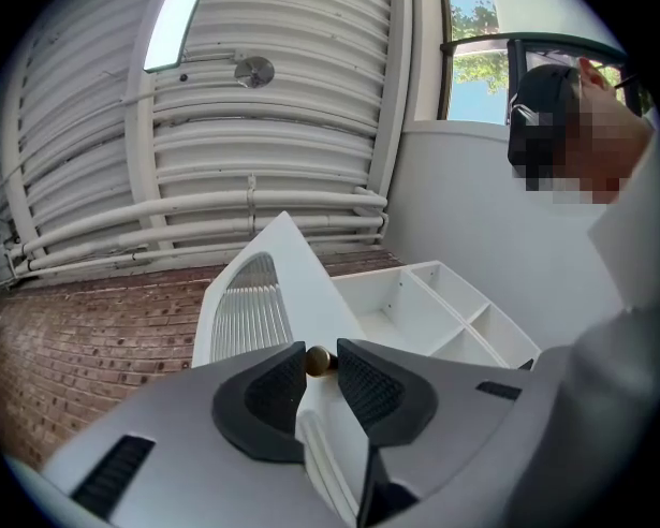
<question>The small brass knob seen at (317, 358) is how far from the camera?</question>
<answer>10.5 cm</answer>
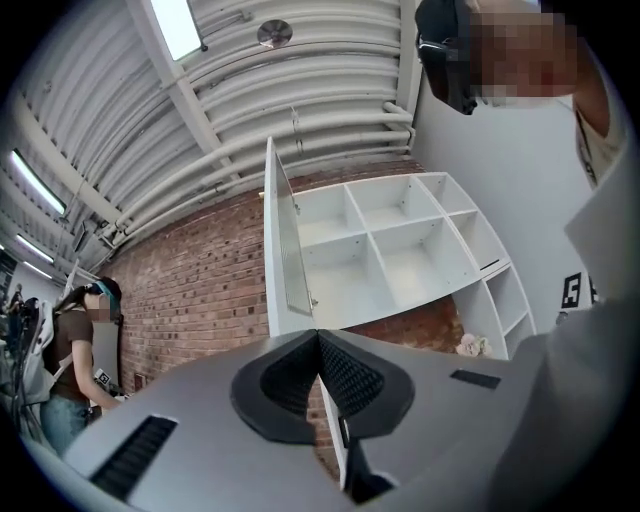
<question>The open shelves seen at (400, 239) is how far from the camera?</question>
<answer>68.8 cm</answer>
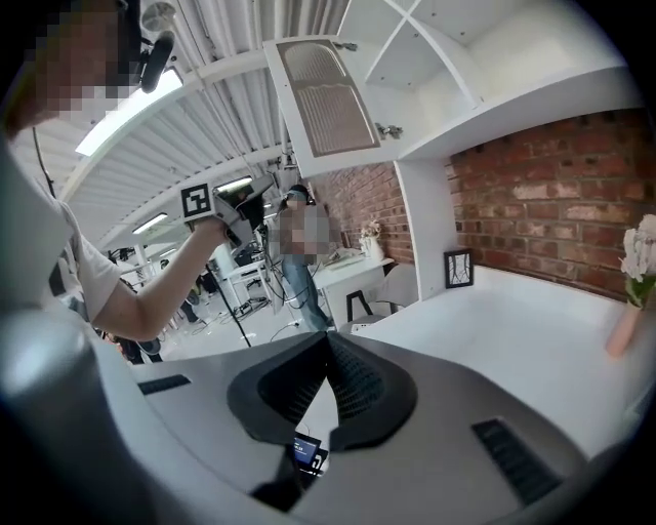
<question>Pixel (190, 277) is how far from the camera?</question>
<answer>23.9 cm</answer>
